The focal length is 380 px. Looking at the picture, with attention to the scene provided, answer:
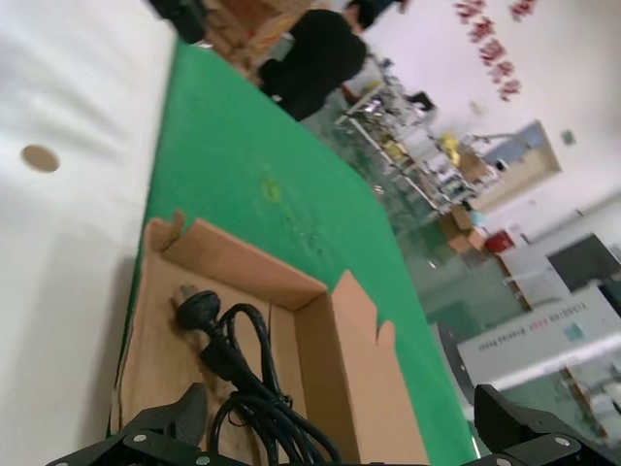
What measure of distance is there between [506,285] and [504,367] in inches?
181.52

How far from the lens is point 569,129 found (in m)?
5.339

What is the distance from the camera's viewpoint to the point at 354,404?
1.162ft

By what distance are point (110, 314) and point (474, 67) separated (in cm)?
559.0

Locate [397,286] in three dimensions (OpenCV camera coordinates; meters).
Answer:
(0.164, 0.100, 0.737)

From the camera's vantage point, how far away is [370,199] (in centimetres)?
90.3

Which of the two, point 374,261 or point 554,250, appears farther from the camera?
point 554,250

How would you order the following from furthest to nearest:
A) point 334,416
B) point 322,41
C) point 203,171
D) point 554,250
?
1. point 554,250
2. point 322,41
3. point 203,171
4. point 334,416

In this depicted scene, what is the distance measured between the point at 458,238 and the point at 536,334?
10.673 feet

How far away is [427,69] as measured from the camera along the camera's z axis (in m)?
4.891

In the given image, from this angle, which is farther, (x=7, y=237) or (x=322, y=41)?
(x=322, y=41)

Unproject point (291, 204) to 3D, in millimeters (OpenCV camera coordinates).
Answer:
(-32, -47, 585)

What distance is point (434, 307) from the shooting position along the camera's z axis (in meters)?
3.267

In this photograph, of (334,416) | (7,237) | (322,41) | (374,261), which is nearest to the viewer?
(7,237)

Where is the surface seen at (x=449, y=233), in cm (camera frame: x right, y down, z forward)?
(190.7, -2.5, 528.5)

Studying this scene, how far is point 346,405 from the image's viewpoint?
0.350 metres

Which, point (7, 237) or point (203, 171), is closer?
point (7, 237)

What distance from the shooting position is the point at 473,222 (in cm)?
523.3

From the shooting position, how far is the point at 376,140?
4597 millimetres

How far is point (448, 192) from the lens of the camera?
5.356m

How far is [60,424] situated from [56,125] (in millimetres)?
249

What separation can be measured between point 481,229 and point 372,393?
5.595m

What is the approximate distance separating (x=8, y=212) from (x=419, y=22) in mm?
5217
